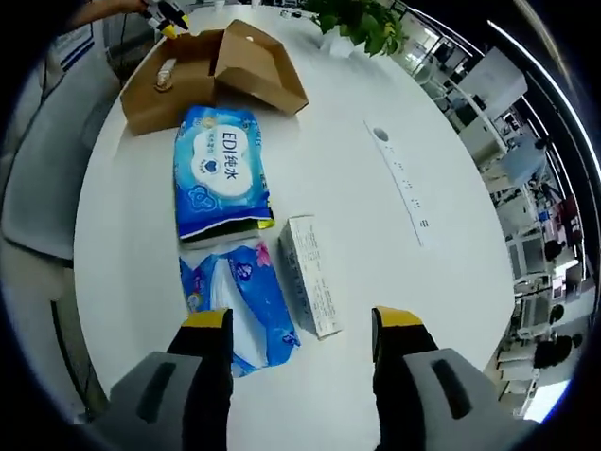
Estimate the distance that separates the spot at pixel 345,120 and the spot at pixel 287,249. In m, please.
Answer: 0.301 m.
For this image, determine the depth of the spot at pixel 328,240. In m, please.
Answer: 0.262 m.
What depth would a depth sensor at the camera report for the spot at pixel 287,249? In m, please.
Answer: 0.217 m.
